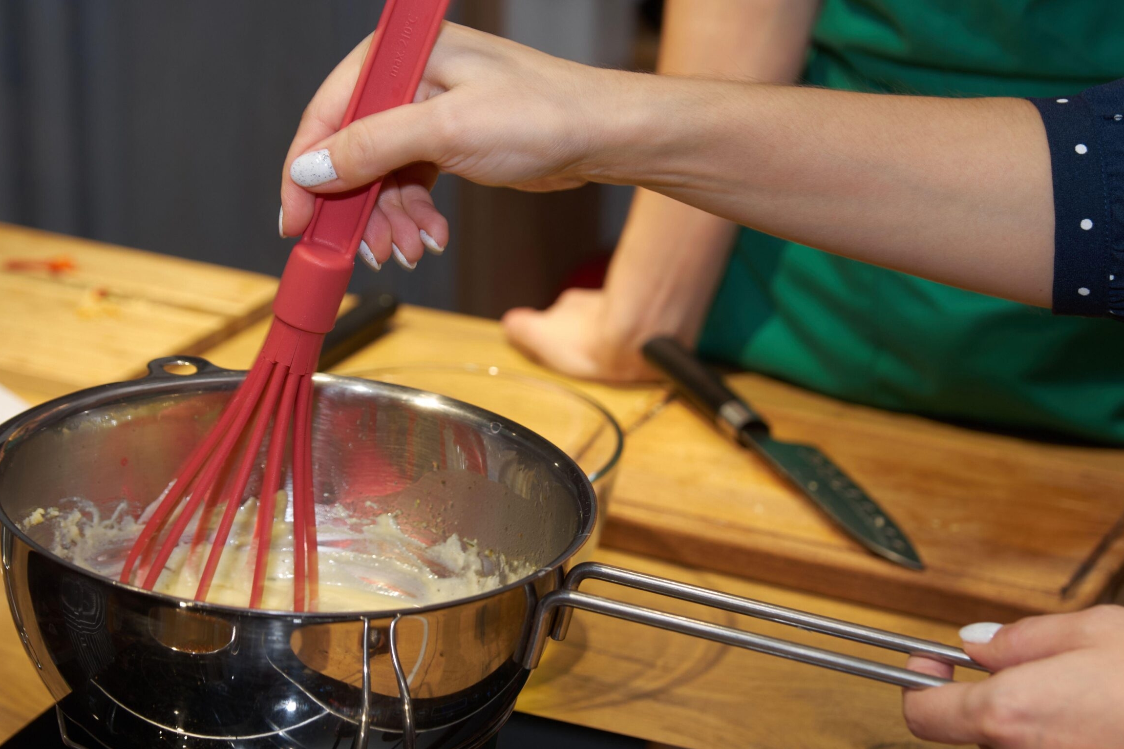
Depth-wise, which is further back, the stainless steel saucepan at (317, 665) or the surface at (53, 496)?
The surface at (53, 496)
How far does the kitchen knife at (786, 454) lie from the point of view of this shot? Round it.
Roughly 79 centimetres
what depth is the surface at (917, 336) at
Round it.
Roughly 90 centimetres
From the camera's point of view, is the yellow mixture at (342, 560) more than 160 centimetres away? Reply YES or NO.
NO
